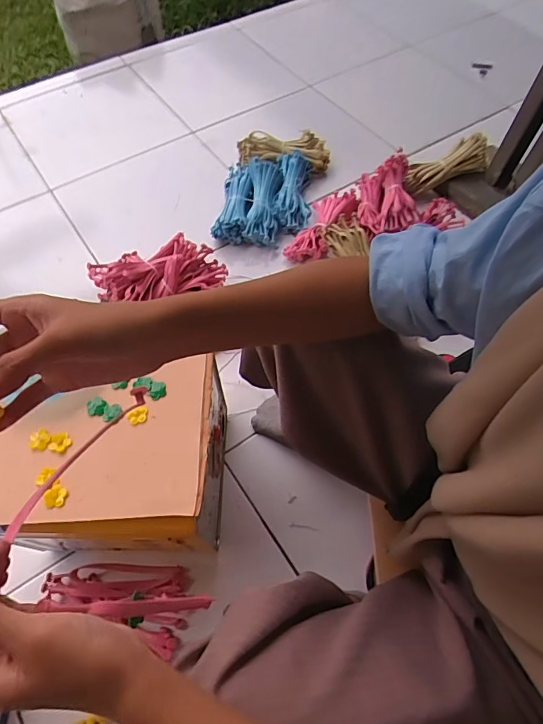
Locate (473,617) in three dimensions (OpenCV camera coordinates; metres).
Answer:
(0.180, 0.228, 0.389)

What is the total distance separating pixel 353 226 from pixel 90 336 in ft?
2.403

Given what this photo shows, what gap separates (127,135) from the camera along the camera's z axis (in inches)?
42.74

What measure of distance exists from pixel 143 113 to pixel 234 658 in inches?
49.21

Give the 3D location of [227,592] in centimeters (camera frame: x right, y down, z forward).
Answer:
(-6.2, 32.9, 62.5)

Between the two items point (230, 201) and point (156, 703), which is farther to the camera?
point (230, 201)

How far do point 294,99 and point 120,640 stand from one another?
4.219 feet

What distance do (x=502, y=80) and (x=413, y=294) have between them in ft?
4.280

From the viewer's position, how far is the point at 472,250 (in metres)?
0.281

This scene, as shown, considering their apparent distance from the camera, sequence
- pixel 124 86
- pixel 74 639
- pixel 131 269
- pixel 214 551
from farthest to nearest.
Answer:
pixel 124 86, pixel 131 269, pixel 214 551, pixel 74 639

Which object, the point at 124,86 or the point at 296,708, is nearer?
the point at 296,708

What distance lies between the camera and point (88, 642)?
0.226 m

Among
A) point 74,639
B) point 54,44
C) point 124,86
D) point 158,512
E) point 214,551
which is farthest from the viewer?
point 54,44

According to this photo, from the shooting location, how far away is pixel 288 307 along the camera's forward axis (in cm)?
32.9

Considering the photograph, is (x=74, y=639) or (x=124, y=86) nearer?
(x=74, y=639)

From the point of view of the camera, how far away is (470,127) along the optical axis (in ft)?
3.576

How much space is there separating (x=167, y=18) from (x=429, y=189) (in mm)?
1384

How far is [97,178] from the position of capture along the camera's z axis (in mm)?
1044

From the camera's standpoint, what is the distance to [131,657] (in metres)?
0.235

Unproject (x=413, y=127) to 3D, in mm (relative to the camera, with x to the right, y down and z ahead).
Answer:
(426, -704, 1312)

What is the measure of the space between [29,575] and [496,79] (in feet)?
5.249

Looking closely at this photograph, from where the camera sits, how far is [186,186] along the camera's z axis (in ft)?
3.622

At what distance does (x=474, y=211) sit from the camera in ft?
3.122
